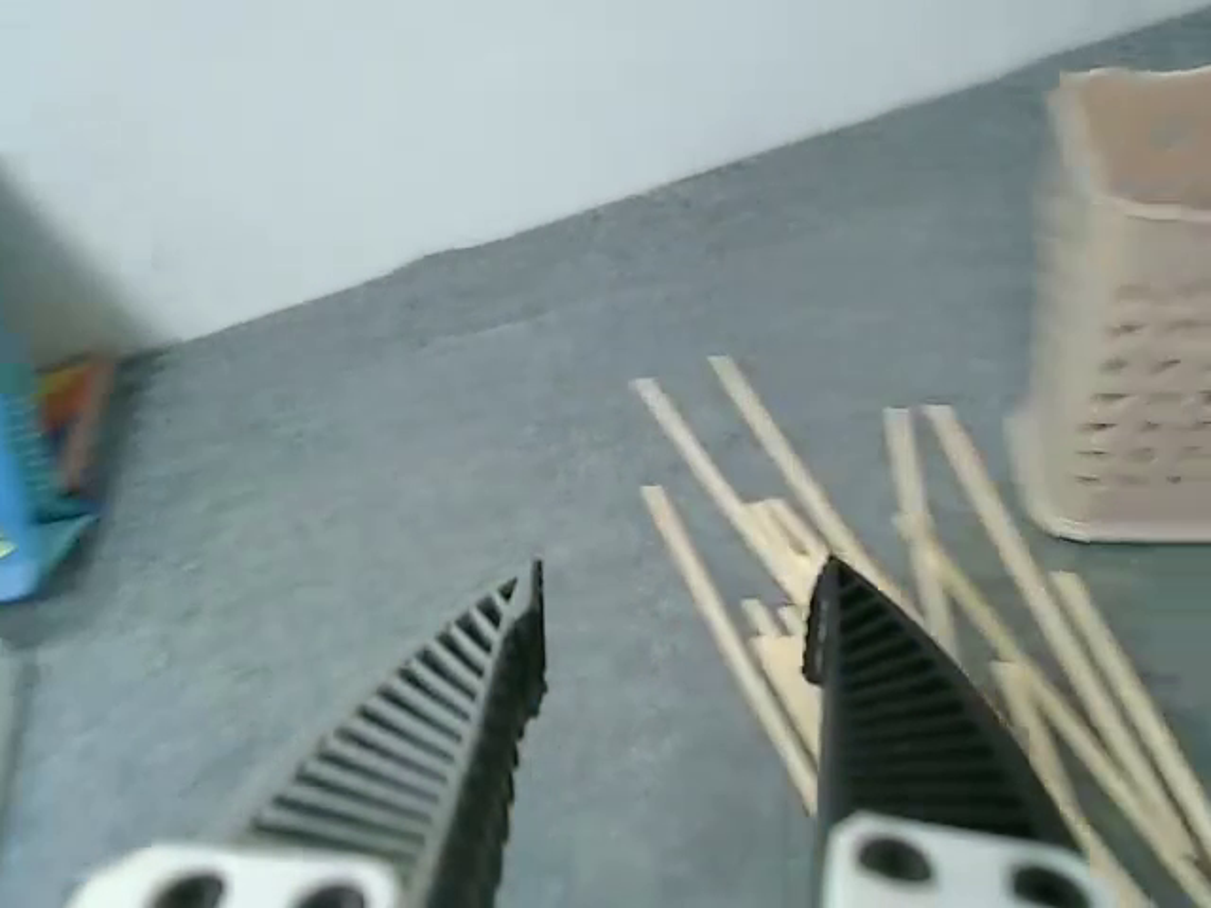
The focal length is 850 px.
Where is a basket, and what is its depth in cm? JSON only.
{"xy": [1111, 424], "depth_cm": 28.8}
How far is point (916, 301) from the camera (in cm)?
44.7
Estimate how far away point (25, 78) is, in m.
0.463
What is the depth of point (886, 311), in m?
0.449
